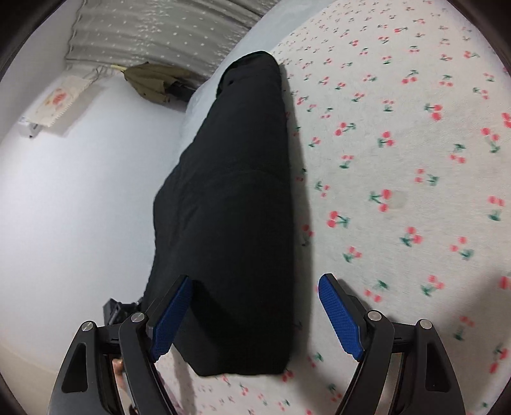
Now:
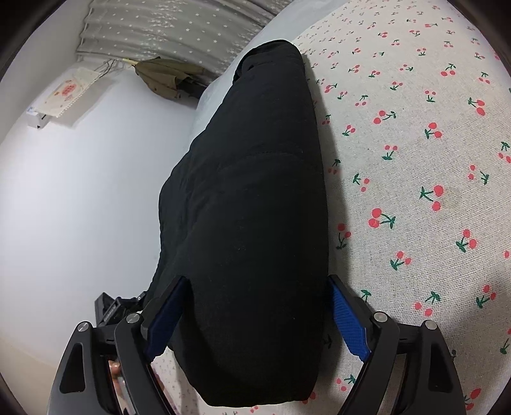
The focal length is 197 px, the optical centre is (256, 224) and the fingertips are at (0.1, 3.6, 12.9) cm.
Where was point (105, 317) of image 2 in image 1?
[110, 320]
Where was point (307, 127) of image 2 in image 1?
[274, 144]
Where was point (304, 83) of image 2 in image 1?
[278, 97]
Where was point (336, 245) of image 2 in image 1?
[302, 243]
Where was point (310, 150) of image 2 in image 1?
[278, 165]
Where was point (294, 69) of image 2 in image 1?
[268, 84]
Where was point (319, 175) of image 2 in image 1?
[285, 187]
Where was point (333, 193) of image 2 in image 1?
[300, 199]
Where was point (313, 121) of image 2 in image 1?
[282, 136]
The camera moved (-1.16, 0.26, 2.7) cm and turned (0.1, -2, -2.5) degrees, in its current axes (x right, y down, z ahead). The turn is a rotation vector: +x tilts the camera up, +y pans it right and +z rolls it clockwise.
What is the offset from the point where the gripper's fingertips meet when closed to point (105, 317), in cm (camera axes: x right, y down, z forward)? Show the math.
In image 1: (110, 320)
Lens distortion: too large to triangulate
Depth by eye ≈ 20.7 cm
Right of the camera ≈ -23.1 cm
Down from the camera ≈ 14.1 cm
From the fingertips = (right, down, depth) − fingertips = (-23.1, 14.1, 20.7) − (0.1, 3.6, 12.9) = (-23.2, 10.5, 7.8) cm
Between the fingers? no
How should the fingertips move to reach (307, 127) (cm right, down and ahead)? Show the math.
In image 1: (274, 144)
Lens distortion: too large to triangulate
Depth by eye ≈ 12.8 cm
Right of the camera ≈ 3.7 cm
Down from the camera ≈ -7.1 cm
From the fingertips = (right, down, depth) − fingertips = (3.7, -7.1, 12.8) − (0.1, 3.6, 12.9) = (3.6, -10.7, -0.1) cm
Between the fingers? no
